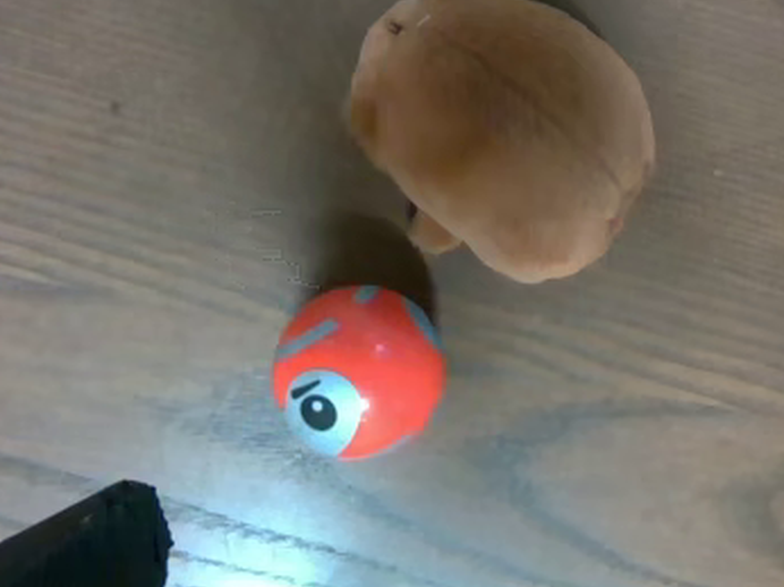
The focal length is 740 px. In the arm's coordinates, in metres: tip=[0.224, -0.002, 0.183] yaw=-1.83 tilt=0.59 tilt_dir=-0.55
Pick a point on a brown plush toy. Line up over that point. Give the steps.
Brown plush toy: pixel (499, 105)
Where the gripper would land: (412, 415)
Error right in the picture ≈ 0.022 m
Error up in the picture ≈ 0.095 m
Picture right, in the arm's axes = (cos(yaw), sin(yaw)) = (cos(-1.83), sin(-1.83)) = (-0.256, -0.967)
Picture up, in the arm's axes = (-sin(yaw), cos(yaw)) = (0.967, -0.256)
Move = error right × picture right + error up × picture up = 0.022 × (-0.256, -0.967) + 0.095 × (0.967, -0.256) = (0.086, -0.046) m
Goal = tip + move = (0.224, -0.002) + (0.086, -0.046) = (0.310, -0.048) m
Length of the move = √(0.086² + (-0.046)²) = 0.098 m
Lined up before moving (within 0.02 m)? 0.098 ≥ 0.02, so no
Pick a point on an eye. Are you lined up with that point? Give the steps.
Eye: pixel (322, 409)
Where the gripper would land: (412, 415)
Error right in the picture ≈ -0.028 m
Error up in the picture ≈ 0.002 m
Picture right, in the arm's axes = (cos(yaw), sin(yaw)) = (cos(-1.83), sin(-1.83)) = (-0.256, -0.967)
Picture up, in the arm's axes = (-sin(yaw), cos(yaw)) = (0.967, -0.256)
Move = error right × picture right + error up × picture up = -0.028 × (-0.256, -0.967) + 0.002 × (0.967, -0.256) = (0.009, 0.027) m
Goal = tip + move = (0.224, -0.002) + (0.009, 0.027) = (0.233, 0.025) m
Length of the move = √(0.009² + 0.027²) = 0.028 m
Lined up (within 0.02 m)? 0.028 ≥ 0.02, so no
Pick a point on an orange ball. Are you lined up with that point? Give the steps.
Orange ball: pixel (356, 379)
Where the gripper would land: (412, 415)
Error right in the picture ≈ -0.018 m
Error up in the picture ≈ 0.012 m
Picture right, in the arm's axes = (cos(yaw), sin(yaw)) = (cos(-1.83), sin(-1.83)) = (-0.256, -0.967)
Picture up, in the arm's axes = (-sin(yaw), cos(yaw)) = (0.967, -0.256)
Move = error right × picture right + error up × picture up = -0.018 × (-0.256, -0.967) + 0.012 × (0.967, -0.256) = (0.016, 0.014) m
Goal = tip + move = (0.224, -0.002) + (0.016, 0.014) = (0.240, 0.012) m
Length of the move = √(0.016² + 0.014²) = 0.021 m
Lined up (within 0.02 m)? 0.021 ≥ 0.02, so no
